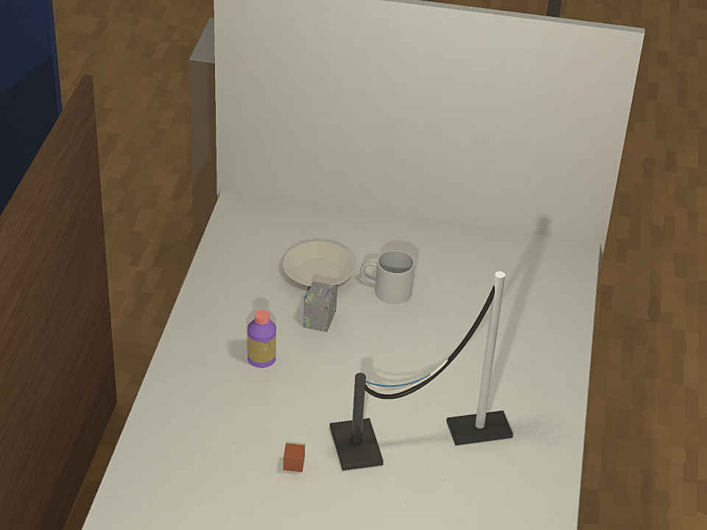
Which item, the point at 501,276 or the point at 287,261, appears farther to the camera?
the point at 287,261

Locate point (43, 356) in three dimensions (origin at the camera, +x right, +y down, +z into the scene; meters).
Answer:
(-0.693, 0.205, 3.427)

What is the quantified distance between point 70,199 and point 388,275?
75.8 cm

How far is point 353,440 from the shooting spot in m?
2.954

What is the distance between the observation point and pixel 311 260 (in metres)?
3.407

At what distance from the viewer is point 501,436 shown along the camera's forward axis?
3001 mm

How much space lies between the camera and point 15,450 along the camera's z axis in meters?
3.325

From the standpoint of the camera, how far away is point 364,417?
3.039m

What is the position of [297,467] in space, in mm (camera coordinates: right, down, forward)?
(-107, 384, 2909)

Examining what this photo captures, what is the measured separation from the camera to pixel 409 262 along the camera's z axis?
331.6 cm

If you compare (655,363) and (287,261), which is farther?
(655,363)

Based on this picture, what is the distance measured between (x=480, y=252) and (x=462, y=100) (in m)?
0.358

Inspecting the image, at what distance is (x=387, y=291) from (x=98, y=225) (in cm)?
82.2

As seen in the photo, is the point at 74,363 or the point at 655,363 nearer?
the point at 74,363

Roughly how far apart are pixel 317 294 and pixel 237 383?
26.5cm

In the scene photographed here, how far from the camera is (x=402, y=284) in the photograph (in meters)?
3.277

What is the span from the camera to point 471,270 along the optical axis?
11.187 ft
